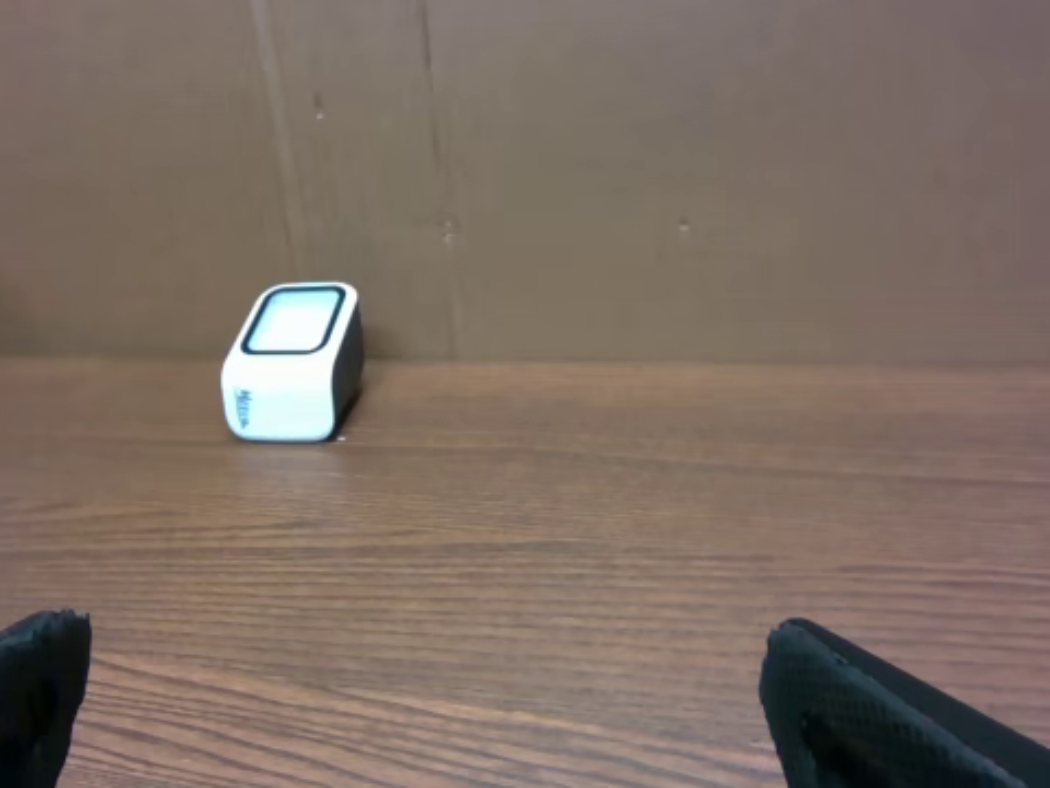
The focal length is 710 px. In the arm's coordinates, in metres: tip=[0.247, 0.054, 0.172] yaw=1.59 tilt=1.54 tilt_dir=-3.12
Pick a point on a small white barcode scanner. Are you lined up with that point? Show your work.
Small white barcode scanner: at (289, 379)
Going straight down, the gripper lands: below the picture
Offset right in the picture ~ -0.116 m
Offset up in the picture ~ 0.395 m
Picture right, in the arm's axes = (cos(yaw), sin(yaw)) = (cos(1.59), sin(1.59)) = (-0.019, 1.000)
Picture up, in the arm's axes = (-sin(yaw), cos(yaw)) = (-1.000, -0.019)
Move = offset right * picture right + offset up * picture up = -0.116 * (-0.019, 1.000) + 0.395 * (-1.000, -0.019) = (-0.393, -0.124) m
Target = tip + move = (0.247, 0.054) + (-0.393, -0.124) = (-0.146, -0.070) m
Distance to move = sqrt((-0.393)**2 + (-0.124)**2) = 0.412 m
Lined up (within 0.02 m)? 0.412 >= 0.02, so no
